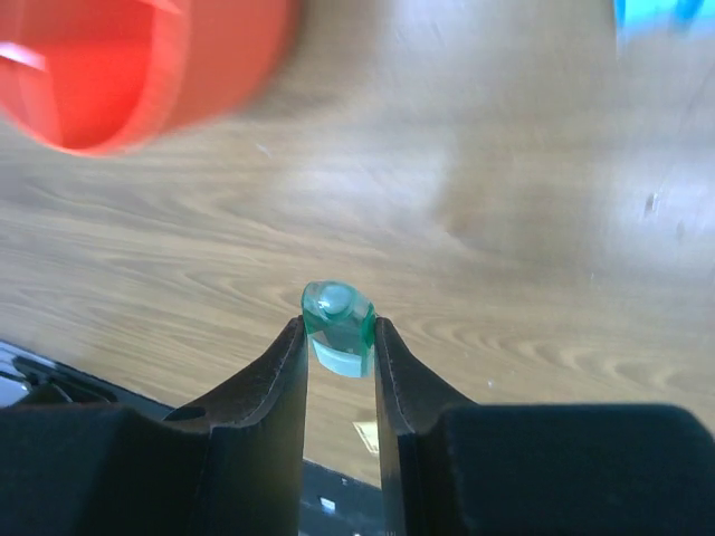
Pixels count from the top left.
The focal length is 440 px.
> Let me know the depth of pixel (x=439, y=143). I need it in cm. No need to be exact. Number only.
22
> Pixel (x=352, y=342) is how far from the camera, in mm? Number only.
148
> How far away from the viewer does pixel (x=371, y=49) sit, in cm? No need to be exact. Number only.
21
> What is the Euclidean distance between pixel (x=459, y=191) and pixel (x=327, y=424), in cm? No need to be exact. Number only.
24
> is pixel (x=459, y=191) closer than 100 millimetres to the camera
no
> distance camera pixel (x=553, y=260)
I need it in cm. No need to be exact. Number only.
22
